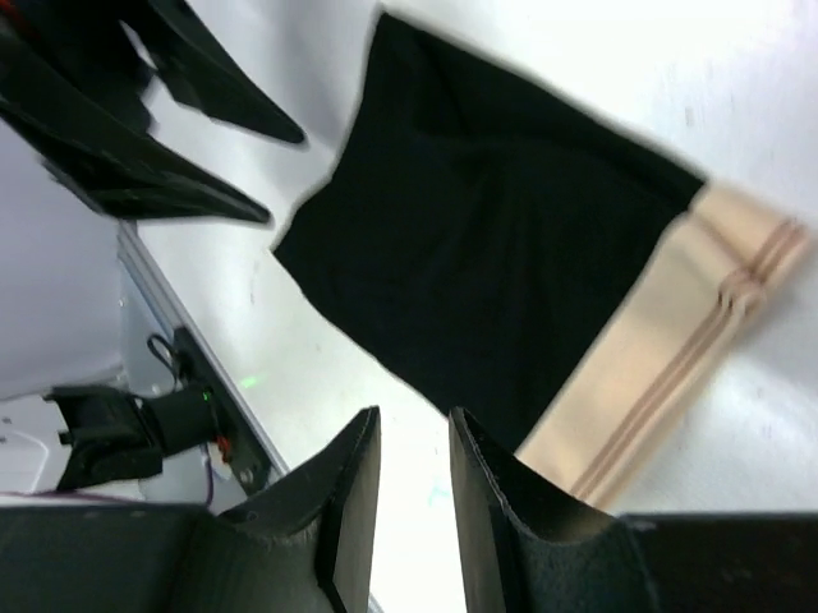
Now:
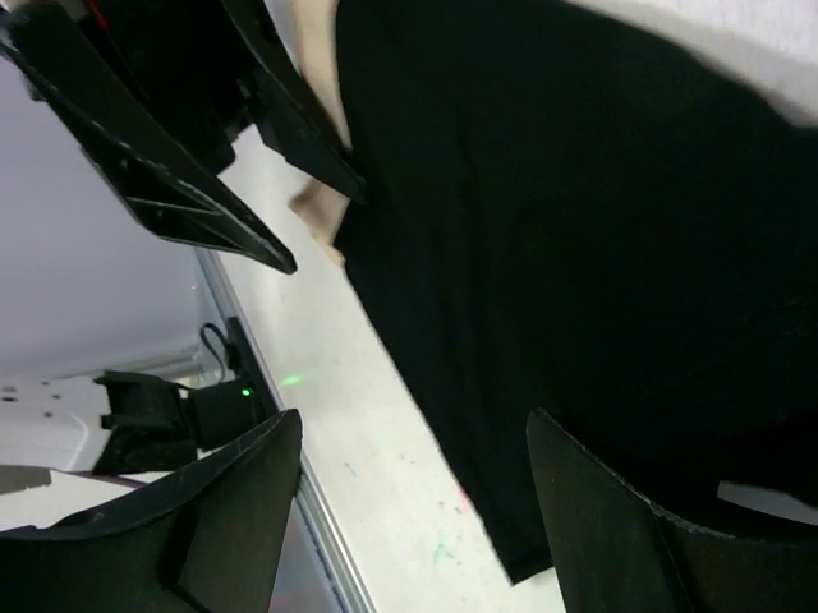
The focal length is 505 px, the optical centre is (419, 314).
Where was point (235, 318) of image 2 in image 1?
[184, 328]
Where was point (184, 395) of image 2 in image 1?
[139, 404]
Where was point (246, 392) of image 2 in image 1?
[205, 396]
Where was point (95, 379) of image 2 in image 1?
[44, 397]
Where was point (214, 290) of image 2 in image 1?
[151, 303]
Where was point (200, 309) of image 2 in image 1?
[129, 324]
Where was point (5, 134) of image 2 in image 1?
out of view
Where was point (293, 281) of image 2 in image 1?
[258, 283]
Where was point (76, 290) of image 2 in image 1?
out of view
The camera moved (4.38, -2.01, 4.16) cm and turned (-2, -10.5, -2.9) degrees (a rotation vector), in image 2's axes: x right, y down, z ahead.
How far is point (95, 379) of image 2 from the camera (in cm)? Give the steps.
In image 1: (44, 397)
Lens distortion: small
Without the rotation = (44, 397) rotated by (2, 10.5, 2.9) degrees = (170, 356)
Parallax in x = 170 - 95 = 75 px
Pixels from centre = 170 - 419 = -249 px
Depth = (focal length × move right - pixels from centre × move ahead) / parallax = (505 × 4.38 - (-249) × 4.16) / 75 = (2211.9 - (-1035.84)) / 75 = 3247.74 / 75 = 43.3 cm
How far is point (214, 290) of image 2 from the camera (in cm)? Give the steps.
In image 1: (151, 303)
Lens distortion: small
Without the rotation = (151, 303) rotated by (2, 10.5, 2.9) degrees = (261, 276)
Parallax in x = 261 - 214 = 47 px
Pixels from centre = 261 - 419 = -158 px
Depth = (focal length × move right - pixels from centre × move ahead) / parallax = (505 × 4.38 - (-158) × 4.16) / 47 = (2211.9 - (-657.28)) / 47 = 2869.18 / 47 = 61.0 cm
